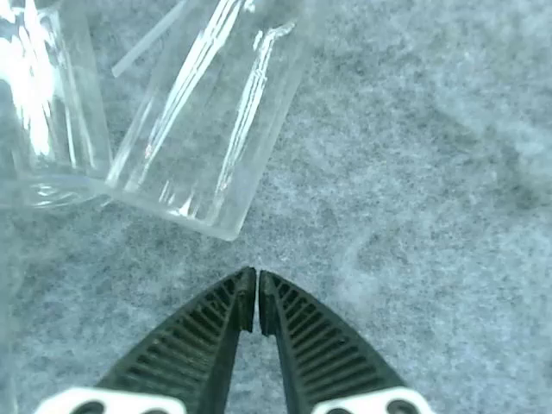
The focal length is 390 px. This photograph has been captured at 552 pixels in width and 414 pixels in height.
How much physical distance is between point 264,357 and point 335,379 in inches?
2.13

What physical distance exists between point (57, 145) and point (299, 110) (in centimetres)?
9.1

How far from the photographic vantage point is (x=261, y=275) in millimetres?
130

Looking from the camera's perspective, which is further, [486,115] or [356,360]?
[486,115]

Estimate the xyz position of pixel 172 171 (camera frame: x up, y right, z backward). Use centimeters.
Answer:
(1.3, -4.1, -14.2)

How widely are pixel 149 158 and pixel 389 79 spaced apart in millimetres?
92

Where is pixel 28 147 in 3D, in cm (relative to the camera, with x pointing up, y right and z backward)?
(2.2, -9.6, -14.5)

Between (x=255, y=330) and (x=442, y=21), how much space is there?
13.0 centimetres

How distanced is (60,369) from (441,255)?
13.6 centimetres

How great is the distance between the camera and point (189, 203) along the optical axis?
0.459 ft

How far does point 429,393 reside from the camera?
127mm

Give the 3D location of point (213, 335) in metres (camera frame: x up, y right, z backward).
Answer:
(-0.031, -0.018, -0.096)

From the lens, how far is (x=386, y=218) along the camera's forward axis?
13.6 centimetres

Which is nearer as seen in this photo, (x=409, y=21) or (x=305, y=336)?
(x=305, y=336)

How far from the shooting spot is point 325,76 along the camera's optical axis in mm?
144

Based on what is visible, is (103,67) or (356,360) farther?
(103,67)

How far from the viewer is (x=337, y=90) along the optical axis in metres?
0.14

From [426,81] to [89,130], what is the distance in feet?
0.41

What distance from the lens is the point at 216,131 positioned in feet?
0.47

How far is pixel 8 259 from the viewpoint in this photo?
140mm

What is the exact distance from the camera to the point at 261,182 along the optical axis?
0.14 meters
